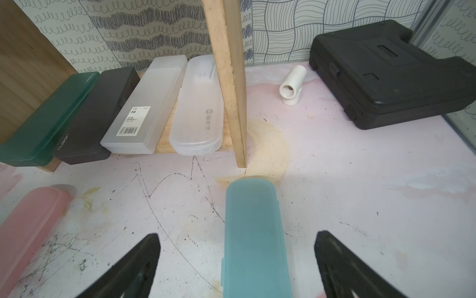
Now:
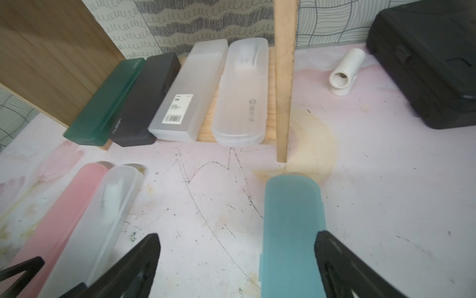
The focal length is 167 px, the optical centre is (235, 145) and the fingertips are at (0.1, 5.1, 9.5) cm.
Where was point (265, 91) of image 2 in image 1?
[221, 101]
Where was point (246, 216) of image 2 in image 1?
[209, 223]
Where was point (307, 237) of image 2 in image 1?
[268, 234]
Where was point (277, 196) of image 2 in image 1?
[237, 199]
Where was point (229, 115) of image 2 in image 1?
[187, 124]
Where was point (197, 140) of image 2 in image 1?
[156, 152]
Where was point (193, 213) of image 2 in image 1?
[154, 228]
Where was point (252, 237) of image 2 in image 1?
[216, 243]
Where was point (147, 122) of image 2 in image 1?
[100, 136]
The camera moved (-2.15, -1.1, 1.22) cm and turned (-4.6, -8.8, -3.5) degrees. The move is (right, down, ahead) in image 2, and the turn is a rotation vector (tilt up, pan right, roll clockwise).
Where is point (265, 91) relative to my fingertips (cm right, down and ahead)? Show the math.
Match in image 1: (221, 101)
Lens distortion: small
Without the rotation = (221, 101) rotated by (4.6, 8.8, 3.5) degrees = (250, 86)
Disparity in x = 250 − 265 = -15 px
Pixels from centre = 250 − 235 = 15 px
Depth = (focal length × move right − pixels from centre × move ahead) ÷ disparity = (167 × (-2.15) − 15 × 1.22) ÷ (-15) = (-359.05 − 18.3) ÷ (-15) = -377.35 ÷ (-15) = 25.2 cm
Right of the camera ≈ 4.5 cm
Down from the camera ≈ -7.6 cm
From the fingertips = (right, down, depth) − fingertips = (4.5, -7.6, 25.2) − (0.1, 5.1, 9.5) = (4.4, -12.7, 15.7) cm
Between the fingers? no
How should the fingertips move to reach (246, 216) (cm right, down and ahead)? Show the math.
Match in image 1: (209, 223)
Lens distortion: small
Without the rotation = (209, 223) rotated by (4.6, 8.8, 3.5) degrees = (231, 205)
Disparity in x = 231 − 246 = -15 px
Pixels from centre = 231 − 235 = -4 px
Depth = (focal length × move right − pixels from centre × move ahead) ÷ disparity = (167 × (-2.15) − (-4) × 1.22) ÷ (-15) = (-359.05 − (-4.88)) ÷ (-15) = -354.17 ÷ (-15) = 23.6 cm
Right of the camera ≈ 1.6 cm
Down from the camera ≈ 9.3 cm
From the fingertips = (right, down, depth) − fingertips = (1.6, 9.3, 23.6) − (0.1, 5.1, 9.5) = (1.5, 4.2, 14.1) cm
Between the fingers? no
